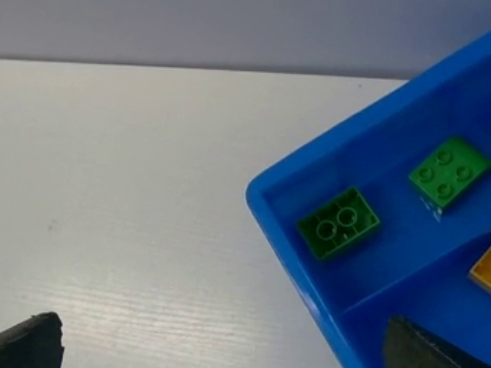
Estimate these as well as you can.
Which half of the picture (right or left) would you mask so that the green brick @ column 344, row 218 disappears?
right

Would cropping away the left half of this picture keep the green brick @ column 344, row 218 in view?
yes

